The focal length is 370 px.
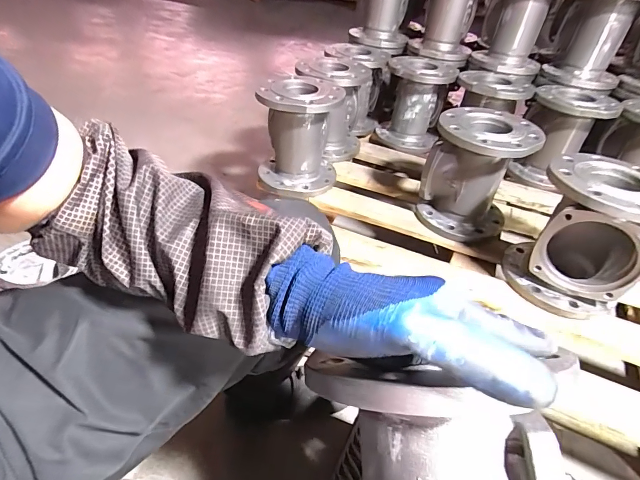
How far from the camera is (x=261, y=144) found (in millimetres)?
1555

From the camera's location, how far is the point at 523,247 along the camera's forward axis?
29.72 inches

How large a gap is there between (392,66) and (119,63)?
1805 mm

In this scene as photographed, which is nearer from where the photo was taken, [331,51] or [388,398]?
[388,398]

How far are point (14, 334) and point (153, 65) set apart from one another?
206.4 centimetres

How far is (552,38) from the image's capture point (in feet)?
3.510

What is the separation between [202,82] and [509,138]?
1.633m

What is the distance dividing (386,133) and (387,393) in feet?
3.429

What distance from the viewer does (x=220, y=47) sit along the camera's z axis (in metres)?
2.382

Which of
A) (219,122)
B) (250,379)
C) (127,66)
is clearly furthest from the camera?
(127,66)

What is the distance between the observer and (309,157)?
913 millimetres

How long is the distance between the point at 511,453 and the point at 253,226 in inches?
8.73

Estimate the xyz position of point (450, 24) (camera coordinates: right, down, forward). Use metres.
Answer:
(0.394, -0.650, 1.125)

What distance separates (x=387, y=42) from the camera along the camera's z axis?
1.156 metres

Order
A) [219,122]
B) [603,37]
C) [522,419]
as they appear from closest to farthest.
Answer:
1. [522,419]
2. [603,37]
3. [219,122]

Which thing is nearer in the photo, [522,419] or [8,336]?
[522,419]

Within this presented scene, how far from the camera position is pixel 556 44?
1.081 m

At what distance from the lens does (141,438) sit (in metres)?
0.352

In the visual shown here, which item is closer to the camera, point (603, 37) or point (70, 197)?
point (70, 197)

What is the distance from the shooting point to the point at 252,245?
0.756ft

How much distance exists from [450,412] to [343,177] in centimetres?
82.1

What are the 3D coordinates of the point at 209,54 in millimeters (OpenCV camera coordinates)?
(-633, -1065, 2143)

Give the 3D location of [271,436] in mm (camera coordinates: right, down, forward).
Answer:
(-86, 347, 659)
